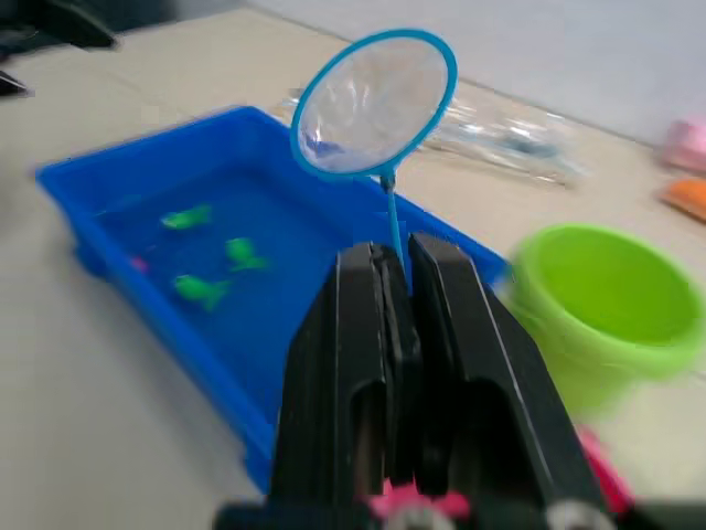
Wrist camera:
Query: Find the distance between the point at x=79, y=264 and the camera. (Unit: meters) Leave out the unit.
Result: 0.352
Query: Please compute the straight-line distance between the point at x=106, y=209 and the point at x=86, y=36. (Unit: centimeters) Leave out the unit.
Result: 13.1
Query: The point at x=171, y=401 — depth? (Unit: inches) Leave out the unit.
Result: 10.8
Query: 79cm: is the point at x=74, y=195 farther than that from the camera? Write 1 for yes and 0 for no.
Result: 0
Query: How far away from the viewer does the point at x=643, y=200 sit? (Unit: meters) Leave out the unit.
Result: 0.527
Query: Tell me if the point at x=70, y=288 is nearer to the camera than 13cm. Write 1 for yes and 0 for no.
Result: 0
